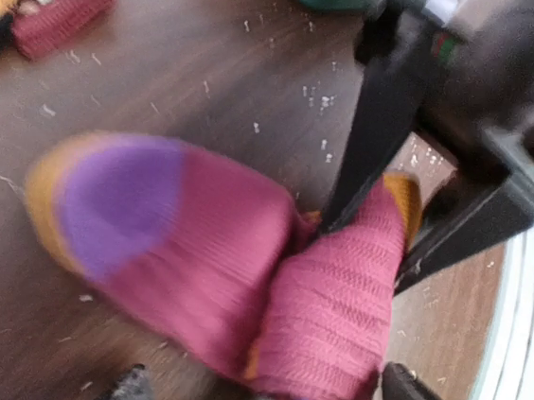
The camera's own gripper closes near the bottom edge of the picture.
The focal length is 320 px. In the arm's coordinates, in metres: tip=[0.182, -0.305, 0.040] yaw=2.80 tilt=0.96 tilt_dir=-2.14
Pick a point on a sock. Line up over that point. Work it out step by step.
Sock: pixel (204, 234)
Going straight down, the gripper lands at: (265, 383)
Error right in the image ≈ -0.023 m
Error up in the image ≈ 0.055 m
Image right, in the arm's axes = (cos(yaw), sin(yaw)) = (cos(2.80), sin(2.80)) = (-0.942, 0.335)
Image up, in the arm's axes = (-sin(yaw), cos(yaw)) = (-0.335, -0.942)
Move = error right * image right + error up * image up = -0.023 * (-0.942, 0.335) + 0.055 * (-0.335, -0.942) = (0.003, -0.060) m
New position = tip + move = (0.182, -0.305) + (0.003, -0.060) = (0.185, -0.365) m
Distance to move = sqrt(0.003^2 + (-0.060)^2) = 0.060 m
Already lined up (within 0.02 m)? 0.060 >= 0.02, so no
